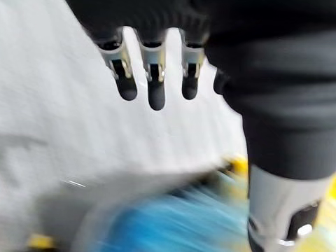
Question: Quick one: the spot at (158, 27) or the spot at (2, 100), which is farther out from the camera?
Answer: The spot at (2, 100).

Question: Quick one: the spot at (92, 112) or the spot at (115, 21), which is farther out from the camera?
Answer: The spot at (92, 112).

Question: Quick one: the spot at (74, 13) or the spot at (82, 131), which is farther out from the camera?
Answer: The spot at (82, 131).

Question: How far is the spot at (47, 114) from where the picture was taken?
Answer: 0.533 m.

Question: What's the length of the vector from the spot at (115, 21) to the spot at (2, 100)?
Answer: 0.534 m.

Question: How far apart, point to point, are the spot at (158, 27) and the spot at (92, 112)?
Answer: 0.577 m.

